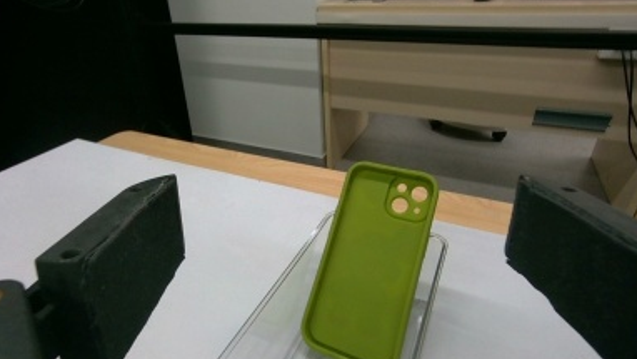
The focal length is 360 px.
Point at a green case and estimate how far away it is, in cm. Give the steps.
Pixel: (359, 304)
Opposite edges: (324, 253), (418, 276)
Size in the image = √((418 − 324)² + (276 − 253)²) = 97 px
Physical size ≈ 7.5 cm
Depth = focal length × physical size ÷ size in the image = 360 × 7.5 ÷ 97 = 27.8 cm
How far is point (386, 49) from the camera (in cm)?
137.2
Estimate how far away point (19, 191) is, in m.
0.515
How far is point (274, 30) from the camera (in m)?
1.178
